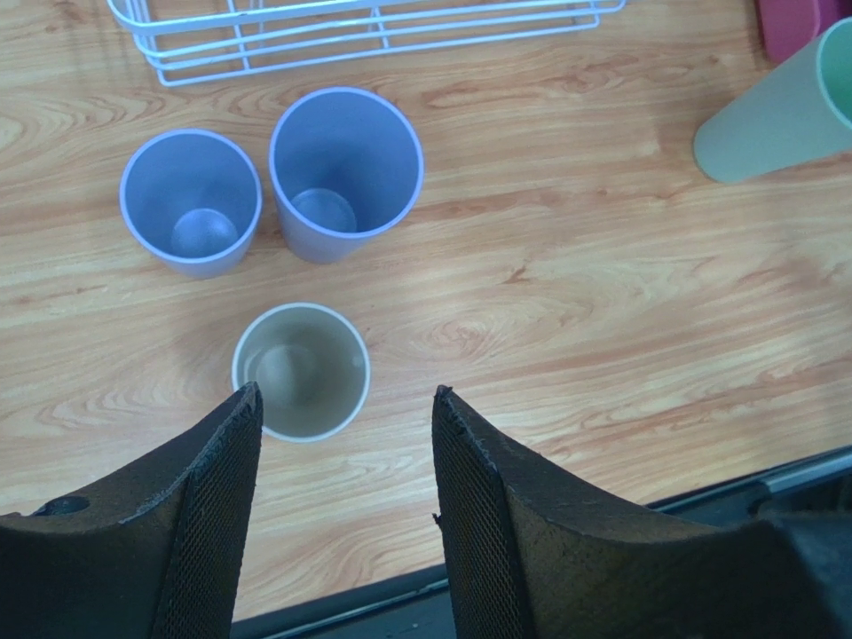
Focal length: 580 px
Q: A box must be placed so both the beige cup at x=301, y=373 and the sage green cup at x=800, y=106 are to its right in the image. Which one should it sit just beside, the beige cup at x=301, y=373 or the sage green cup at x=800, y=106? Answer in JSON.
A: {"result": "the beige cup"}
Q: Which side of the beige cup at x=301, y=373 needs a block so the sage green cup at x=800, y=106 can't slide sideways into it, left or right, from the camera's view? Answer in JSON.
A: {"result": "right"}
